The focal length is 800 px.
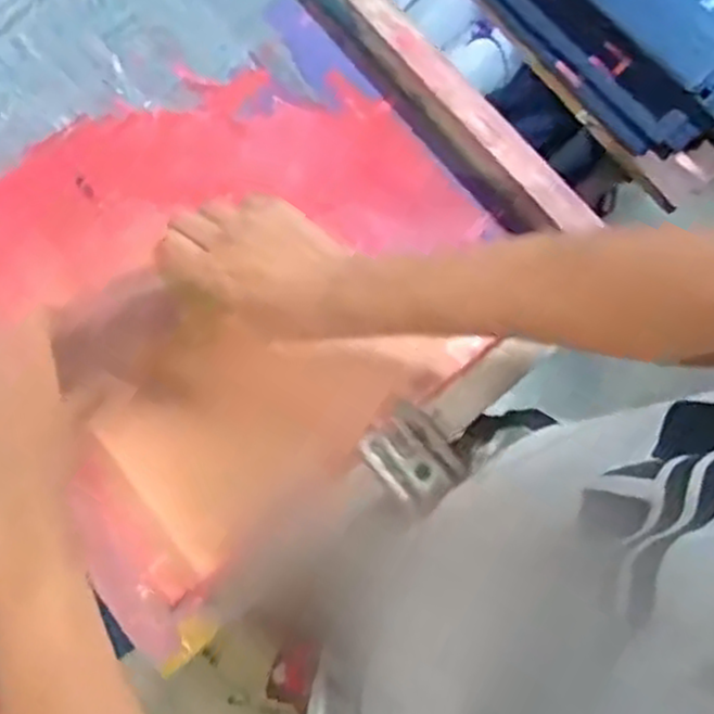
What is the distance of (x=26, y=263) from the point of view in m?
0.607

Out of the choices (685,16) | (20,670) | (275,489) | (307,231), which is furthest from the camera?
(685,16)

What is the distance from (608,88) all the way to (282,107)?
273 mm

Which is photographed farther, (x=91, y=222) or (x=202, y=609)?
(x=91, y=222)

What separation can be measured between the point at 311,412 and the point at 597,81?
0.365 meters

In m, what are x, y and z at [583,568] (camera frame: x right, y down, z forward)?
(0.093, 0.087, 0.348)

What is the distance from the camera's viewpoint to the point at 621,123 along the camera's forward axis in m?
0.682

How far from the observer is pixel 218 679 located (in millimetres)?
1469

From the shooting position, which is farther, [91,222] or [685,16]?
[685,16]

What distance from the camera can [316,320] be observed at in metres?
0.493

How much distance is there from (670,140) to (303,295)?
37.8 centimetres

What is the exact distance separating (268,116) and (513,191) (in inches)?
8.24

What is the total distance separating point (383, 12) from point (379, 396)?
317 millimetres

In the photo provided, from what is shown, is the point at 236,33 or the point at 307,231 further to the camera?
the point at 236,33

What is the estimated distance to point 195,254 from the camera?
1.619 feet

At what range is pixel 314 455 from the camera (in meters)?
0.611

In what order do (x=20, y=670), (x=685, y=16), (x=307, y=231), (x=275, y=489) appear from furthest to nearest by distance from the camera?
(x=685, y=16)
(x=275, y=489)
(x=307, y=231)
(x=20, y=670)

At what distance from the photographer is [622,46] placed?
2.173 feet

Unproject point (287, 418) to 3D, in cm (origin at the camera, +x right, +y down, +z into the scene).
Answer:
(-5.5, 4.6, 61.0)

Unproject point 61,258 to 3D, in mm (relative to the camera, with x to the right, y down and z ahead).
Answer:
(-234, -78, 609)

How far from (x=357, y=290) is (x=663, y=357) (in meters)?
0.173

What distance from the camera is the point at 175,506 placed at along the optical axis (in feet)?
1.938

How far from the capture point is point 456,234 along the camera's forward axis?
640mm
